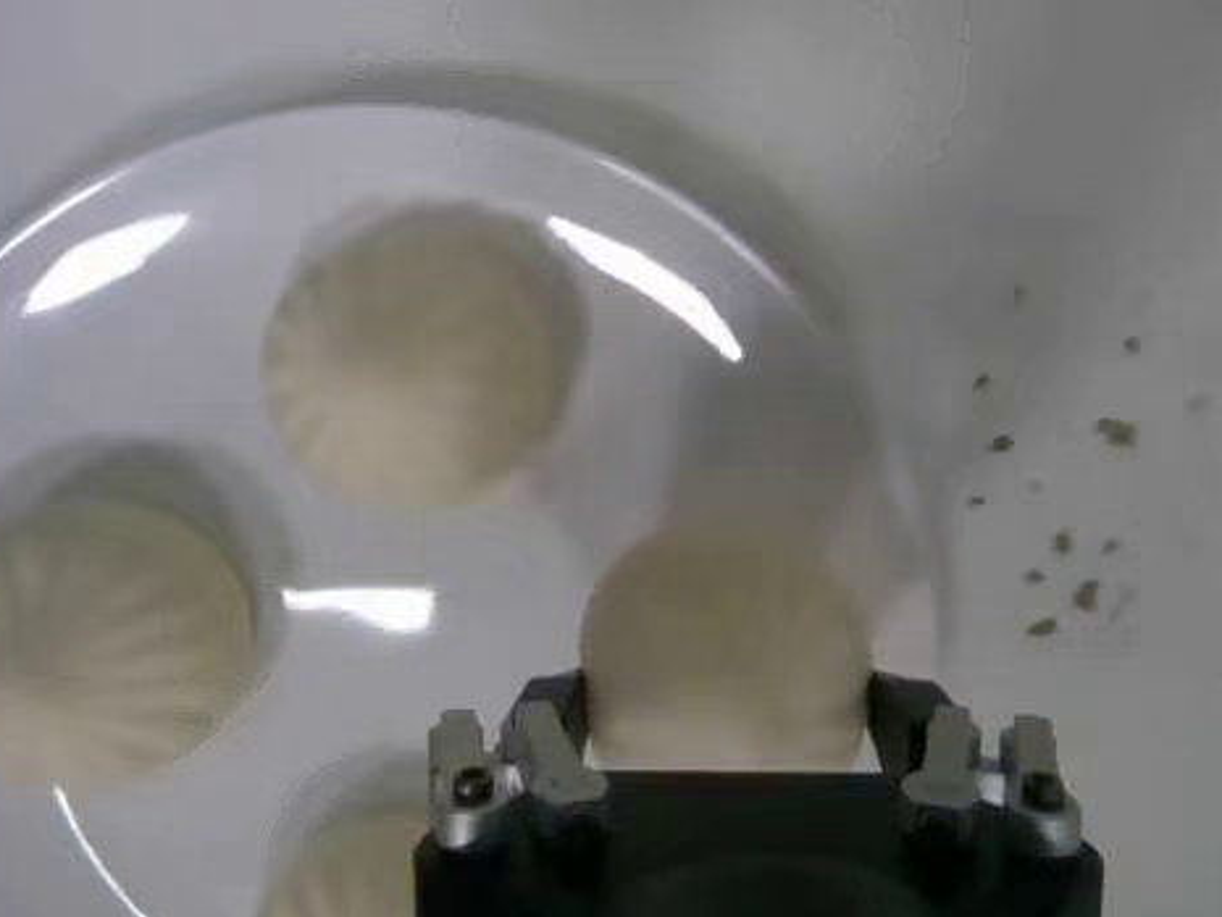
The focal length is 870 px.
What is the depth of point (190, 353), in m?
0.251
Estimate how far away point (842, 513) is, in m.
0.270
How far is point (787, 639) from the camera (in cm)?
23.2
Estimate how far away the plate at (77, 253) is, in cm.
24.7
